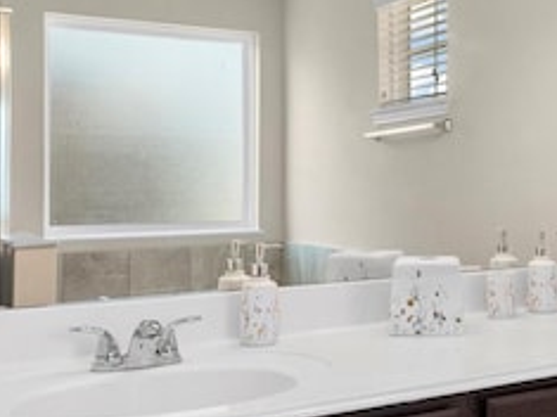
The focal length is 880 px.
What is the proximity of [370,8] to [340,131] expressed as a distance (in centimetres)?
30

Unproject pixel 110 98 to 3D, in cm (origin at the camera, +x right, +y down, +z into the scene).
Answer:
(-33, -22, 181)

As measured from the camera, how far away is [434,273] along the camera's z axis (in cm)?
186

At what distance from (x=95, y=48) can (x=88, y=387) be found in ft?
2.19

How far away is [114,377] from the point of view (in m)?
1.54

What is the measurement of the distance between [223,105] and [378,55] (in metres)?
0.39

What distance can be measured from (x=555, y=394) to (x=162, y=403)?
68cm

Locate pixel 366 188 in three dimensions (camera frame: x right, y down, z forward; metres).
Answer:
(0.20, -0.05, 1.99)

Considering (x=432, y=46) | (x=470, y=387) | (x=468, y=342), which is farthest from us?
(x=432, y=46)

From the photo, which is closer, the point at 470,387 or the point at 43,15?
the point at 470,387

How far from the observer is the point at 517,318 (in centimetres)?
202

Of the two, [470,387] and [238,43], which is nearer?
[470,387]

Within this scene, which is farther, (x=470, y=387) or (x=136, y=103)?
(x=136, y=103)

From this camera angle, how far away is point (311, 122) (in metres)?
1.95

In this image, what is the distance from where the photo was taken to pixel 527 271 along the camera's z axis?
2110 millimetres

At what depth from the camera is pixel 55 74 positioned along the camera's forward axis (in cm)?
176

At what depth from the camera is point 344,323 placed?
1926mm

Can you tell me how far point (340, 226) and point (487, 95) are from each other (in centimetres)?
52

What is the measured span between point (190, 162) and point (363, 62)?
0.46 metres

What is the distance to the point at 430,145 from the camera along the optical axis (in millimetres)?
2059

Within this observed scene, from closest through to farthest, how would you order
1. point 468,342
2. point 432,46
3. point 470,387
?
point 470,387 → point 468,342 → point 432,46

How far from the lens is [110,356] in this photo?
1596 millimetres

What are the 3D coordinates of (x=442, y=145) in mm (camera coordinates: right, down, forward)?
(394, -151, 2070)
